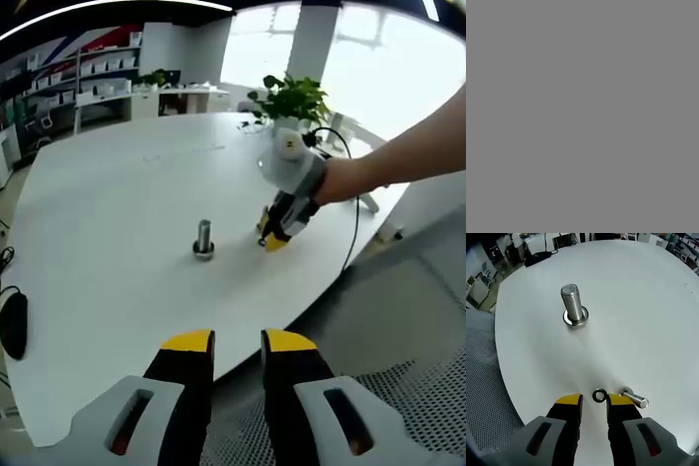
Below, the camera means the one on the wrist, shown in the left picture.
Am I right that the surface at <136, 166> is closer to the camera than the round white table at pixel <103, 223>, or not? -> no
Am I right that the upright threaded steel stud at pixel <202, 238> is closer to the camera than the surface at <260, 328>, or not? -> no
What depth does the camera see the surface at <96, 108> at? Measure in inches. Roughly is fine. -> Around 125 inches.
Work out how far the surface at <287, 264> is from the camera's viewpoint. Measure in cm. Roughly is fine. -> Maybe 35 centimetres.
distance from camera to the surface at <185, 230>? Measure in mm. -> 373 millimetres from the camera.
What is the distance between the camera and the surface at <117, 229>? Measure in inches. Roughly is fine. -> Maybe 14 inches.
